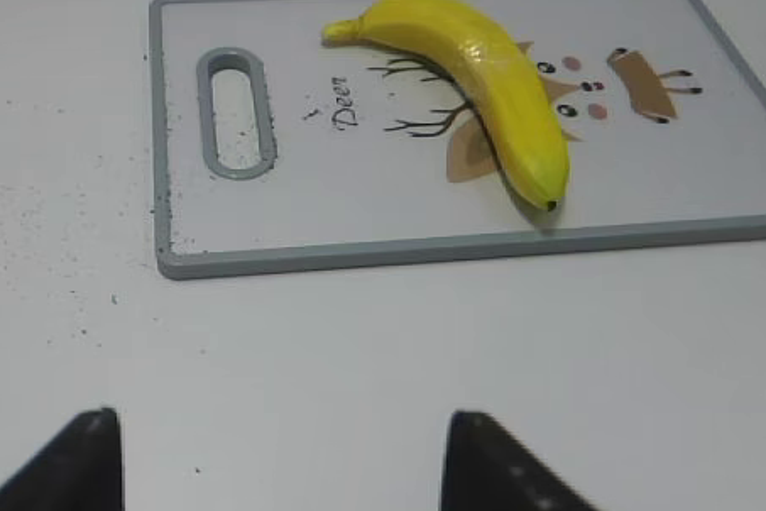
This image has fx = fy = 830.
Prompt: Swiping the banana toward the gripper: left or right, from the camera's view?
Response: left

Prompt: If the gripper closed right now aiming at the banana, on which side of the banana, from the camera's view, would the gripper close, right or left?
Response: left

